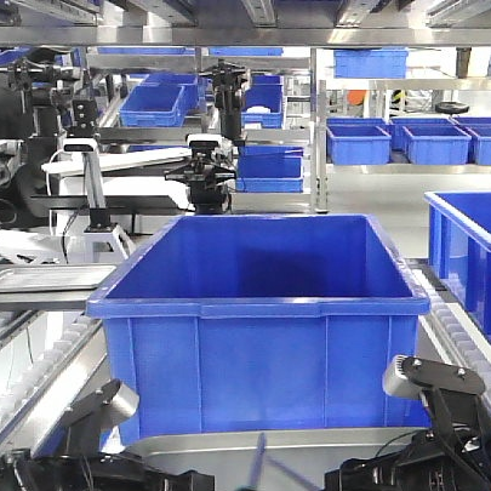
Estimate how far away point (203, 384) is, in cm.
64.2
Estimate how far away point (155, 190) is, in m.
1.817
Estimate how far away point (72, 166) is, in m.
1.777
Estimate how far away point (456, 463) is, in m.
0.388
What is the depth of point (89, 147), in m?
1.457
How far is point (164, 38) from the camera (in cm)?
109.4
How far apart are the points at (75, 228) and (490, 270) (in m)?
1.359
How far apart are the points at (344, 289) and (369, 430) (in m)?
0.454
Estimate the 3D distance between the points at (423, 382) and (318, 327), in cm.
22.2
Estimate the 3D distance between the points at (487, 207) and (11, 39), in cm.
98.2
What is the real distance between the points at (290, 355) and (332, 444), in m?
0.108
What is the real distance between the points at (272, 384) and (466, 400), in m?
0.265
